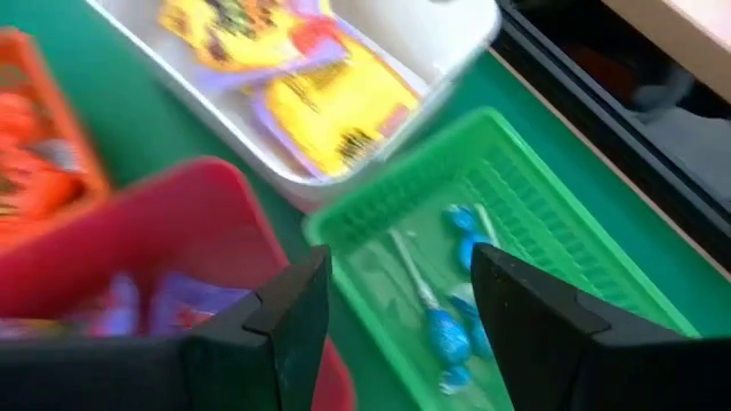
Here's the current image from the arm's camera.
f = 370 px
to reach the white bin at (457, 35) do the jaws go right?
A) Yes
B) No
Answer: A
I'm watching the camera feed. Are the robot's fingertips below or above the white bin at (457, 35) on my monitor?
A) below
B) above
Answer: A
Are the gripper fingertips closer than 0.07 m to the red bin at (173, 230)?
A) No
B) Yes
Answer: A
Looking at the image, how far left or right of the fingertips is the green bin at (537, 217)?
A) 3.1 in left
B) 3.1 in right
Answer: B
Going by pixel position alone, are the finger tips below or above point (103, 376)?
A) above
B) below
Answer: A
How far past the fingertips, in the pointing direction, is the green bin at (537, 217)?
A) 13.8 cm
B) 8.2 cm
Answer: B
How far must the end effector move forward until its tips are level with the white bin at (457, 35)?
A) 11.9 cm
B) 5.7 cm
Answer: A
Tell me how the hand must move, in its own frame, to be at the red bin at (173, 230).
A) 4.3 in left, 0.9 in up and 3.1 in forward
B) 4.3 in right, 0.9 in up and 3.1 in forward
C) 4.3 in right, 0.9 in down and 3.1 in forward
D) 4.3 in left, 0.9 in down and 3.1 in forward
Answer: D
